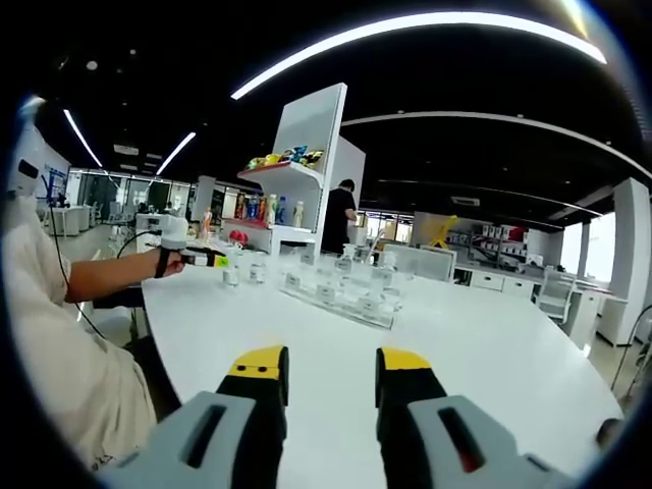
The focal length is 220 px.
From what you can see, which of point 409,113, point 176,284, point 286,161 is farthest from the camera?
point 409,113

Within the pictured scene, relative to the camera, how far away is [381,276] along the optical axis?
0.479 m

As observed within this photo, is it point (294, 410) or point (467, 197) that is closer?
point (294, 410)

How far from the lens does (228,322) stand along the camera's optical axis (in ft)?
1.109

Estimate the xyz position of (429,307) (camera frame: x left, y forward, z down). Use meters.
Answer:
(-0.294, 0.598, 0.192)

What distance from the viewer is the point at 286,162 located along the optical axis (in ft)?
3.772

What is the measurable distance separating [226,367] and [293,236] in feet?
3.461

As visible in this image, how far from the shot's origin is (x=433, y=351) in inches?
12.90

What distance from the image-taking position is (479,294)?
0.809m

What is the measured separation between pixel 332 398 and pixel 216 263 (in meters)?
0.402

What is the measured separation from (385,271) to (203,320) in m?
0.396

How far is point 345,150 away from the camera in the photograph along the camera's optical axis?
352.5 centimetres

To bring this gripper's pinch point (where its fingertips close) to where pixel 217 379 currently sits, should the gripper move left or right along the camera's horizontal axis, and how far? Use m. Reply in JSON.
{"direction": "left", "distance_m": 0.149}

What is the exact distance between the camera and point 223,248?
106.3cm

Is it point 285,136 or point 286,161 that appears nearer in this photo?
point 286,161

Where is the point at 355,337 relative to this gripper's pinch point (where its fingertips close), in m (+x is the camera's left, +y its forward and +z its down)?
(-0.027, 0.244, 0.117)

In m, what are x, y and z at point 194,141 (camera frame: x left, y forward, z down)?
(3.446, 4.000, -2.556)

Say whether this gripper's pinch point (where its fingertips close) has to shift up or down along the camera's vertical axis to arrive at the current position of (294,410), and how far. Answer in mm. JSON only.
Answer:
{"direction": "down", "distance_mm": 119}

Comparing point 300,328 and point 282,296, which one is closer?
point 300,328

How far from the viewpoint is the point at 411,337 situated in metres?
0.385

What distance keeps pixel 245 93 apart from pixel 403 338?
10.026 ft

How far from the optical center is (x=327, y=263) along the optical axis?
0.566 metres

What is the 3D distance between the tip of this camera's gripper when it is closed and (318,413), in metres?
0.134

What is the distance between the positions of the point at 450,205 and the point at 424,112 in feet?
11.245

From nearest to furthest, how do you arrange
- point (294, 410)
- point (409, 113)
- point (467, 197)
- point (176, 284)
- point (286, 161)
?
point (294, 410)
point (176, 284)
point (286, 161)
point (409, 113)
point (467, 197)

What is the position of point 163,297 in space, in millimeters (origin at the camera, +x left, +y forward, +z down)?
(365, 342, 114)

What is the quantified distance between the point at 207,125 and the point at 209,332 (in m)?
4.571
